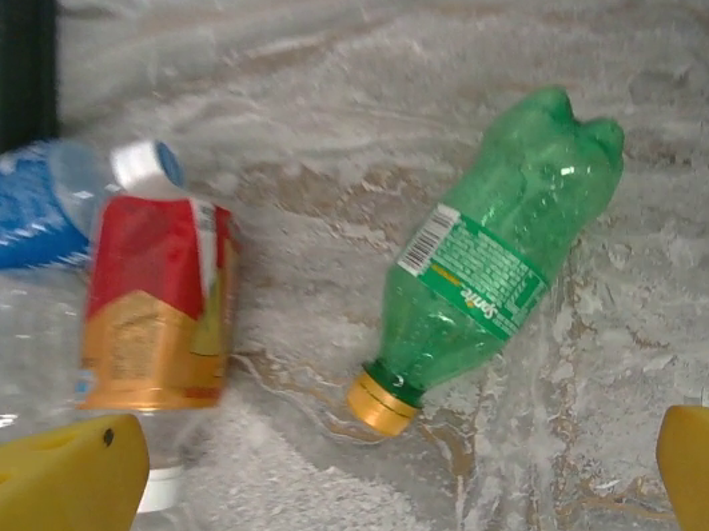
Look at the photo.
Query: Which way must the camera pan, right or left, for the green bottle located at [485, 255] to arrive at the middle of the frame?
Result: right
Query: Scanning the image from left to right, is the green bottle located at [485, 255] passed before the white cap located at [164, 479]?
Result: no
